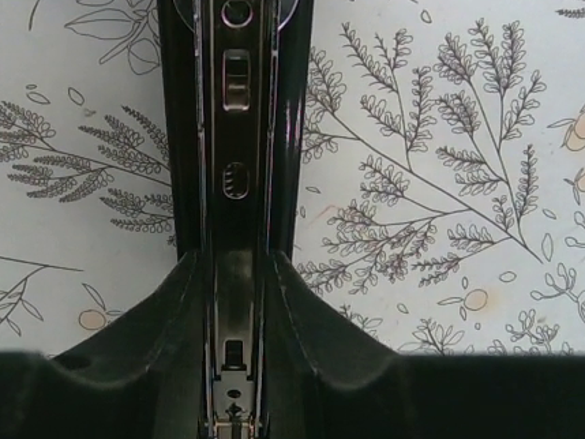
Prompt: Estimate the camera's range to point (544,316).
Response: 0.212 meters.

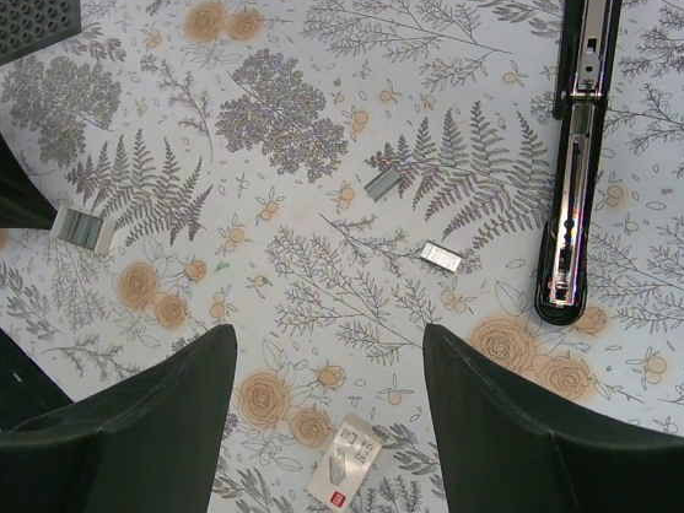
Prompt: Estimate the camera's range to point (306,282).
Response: 0.358 meters.

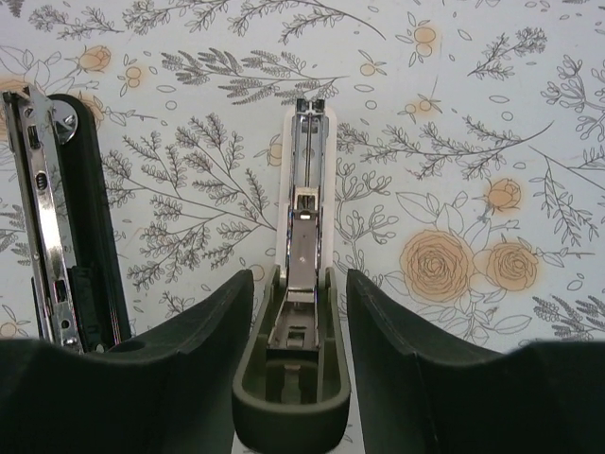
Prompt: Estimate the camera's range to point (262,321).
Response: 0.121 meters.

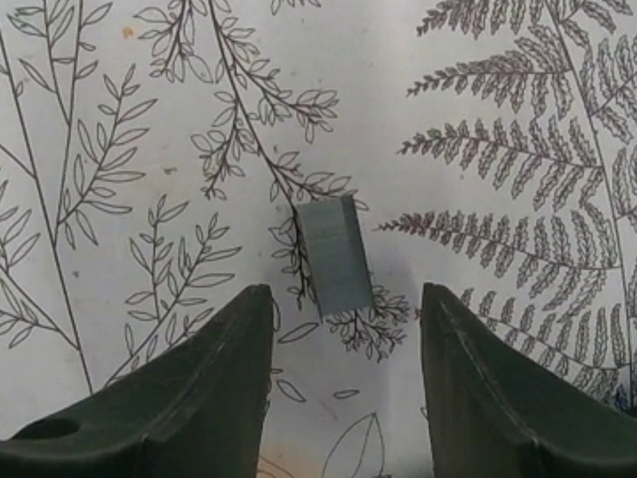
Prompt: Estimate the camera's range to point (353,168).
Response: 0.151 meters.

